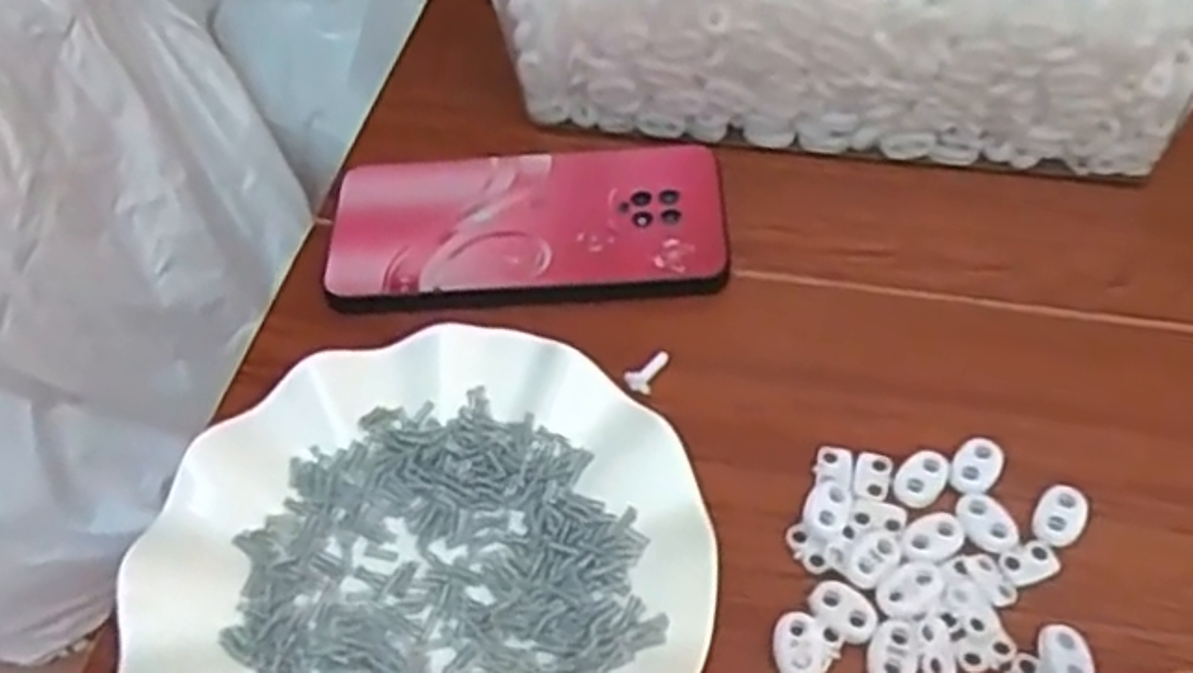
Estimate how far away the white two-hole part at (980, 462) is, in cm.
37.8
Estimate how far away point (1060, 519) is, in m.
0.36
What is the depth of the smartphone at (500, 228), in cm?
45.7
